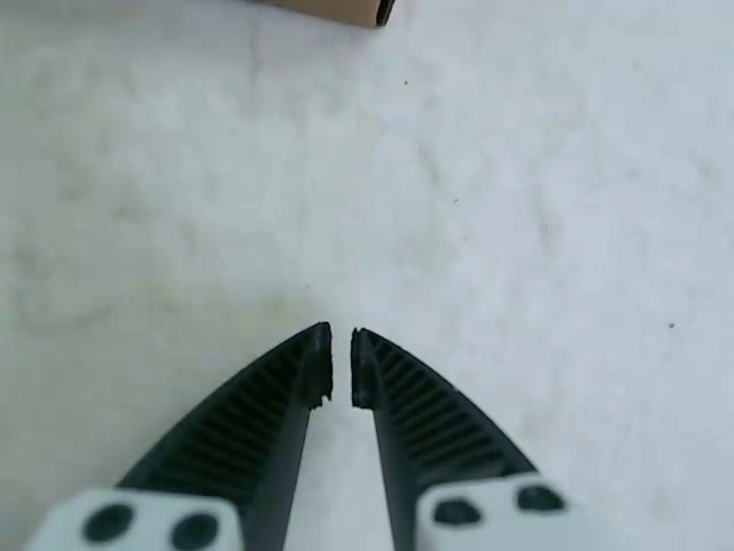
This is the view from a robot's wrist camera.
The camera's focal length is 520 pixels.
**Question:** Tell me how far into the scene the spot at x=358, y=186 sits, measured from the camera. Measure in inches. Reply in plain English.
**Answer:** The picture puts the spot at x=358, y=186 at a depth of 5.9 in.

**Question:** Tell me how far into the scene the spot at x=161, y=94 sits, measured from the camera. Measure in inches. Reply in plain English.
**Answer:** The picture puts the spot at x=161, y=94 at a depth of 5.8 in.

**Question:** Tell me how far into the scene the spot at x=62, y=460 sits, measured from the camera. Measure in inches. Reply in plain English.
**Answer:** The picture puts the spot at x=62, y=460 at a depth of 5.1 in.

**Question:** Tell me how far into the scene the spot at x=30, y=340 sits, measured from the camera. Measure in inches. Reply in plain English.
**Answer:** The picture puts the spot at x=30, y=340 at a depth of 5.2 in.

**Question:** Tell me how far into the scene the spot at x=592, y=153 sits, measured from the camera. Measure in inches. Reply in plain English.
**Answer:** The picture puts the spot at x=592, y=153 at a depth of 6.4 in.

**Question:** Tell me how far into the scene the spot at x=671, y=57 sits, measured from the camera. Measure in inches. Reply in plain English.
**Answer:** The picture puts the spot at x=671, y=57 at a depth of 6.6 in.

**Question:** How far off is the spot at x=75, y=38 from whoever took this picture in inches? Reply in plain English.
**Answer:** The spot at x=75, y=38 lies at roughly 5.8 in from the camera.

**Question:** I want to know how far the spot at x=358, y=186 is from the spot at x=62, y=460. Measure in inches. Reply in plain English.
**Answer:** The vector from the spot at x=358, y=186 to the spot at x=62, y=460 has a length of 4.2 in.

